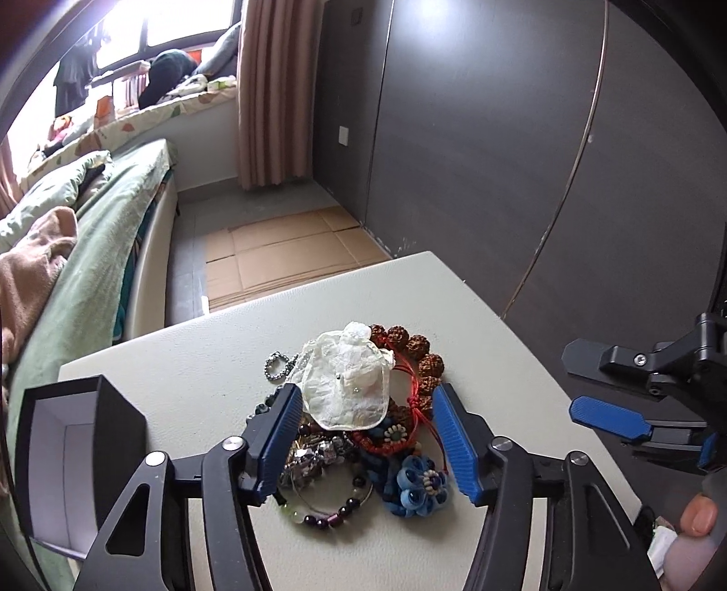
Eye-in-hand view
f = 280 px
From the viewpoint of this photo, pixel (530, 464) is 6.0 centimeters away.
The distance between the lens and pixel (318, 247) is 108.3 centimeters.
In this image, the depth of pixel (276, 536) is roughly 11.9 centimeters.
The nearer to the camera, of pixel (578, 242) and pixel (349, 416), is pixel (349, 416).
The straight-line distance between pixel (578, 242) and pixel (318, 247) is 90.7 centimeters.
